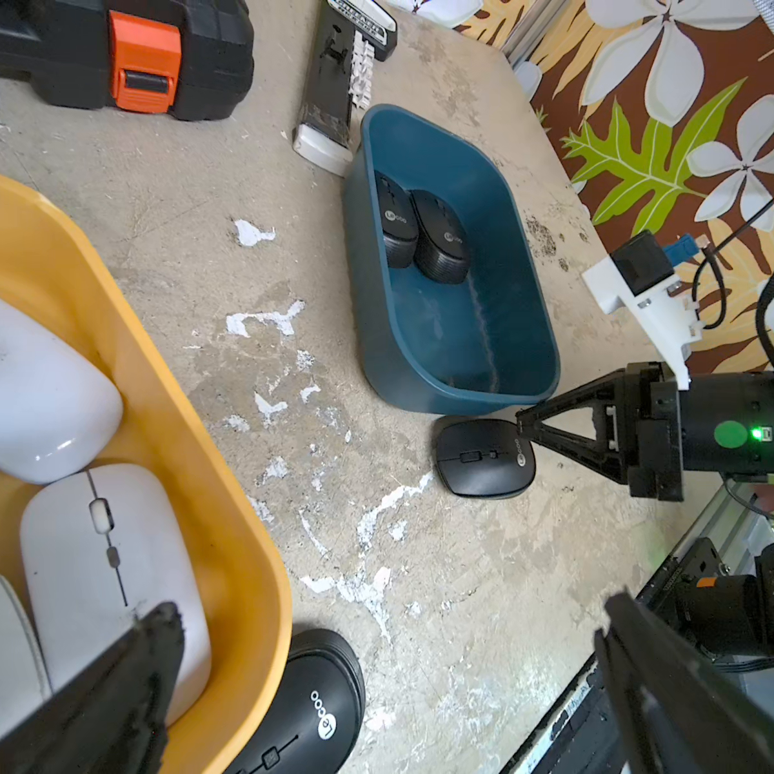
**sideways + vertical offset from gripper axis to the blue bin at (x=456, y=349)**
0.049 m right; 0.067 m down

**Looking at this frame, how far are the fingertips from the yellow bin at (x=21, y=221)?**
about 0.226 m

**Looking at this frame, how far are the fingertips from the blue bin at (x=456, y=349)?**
about 0.312 m

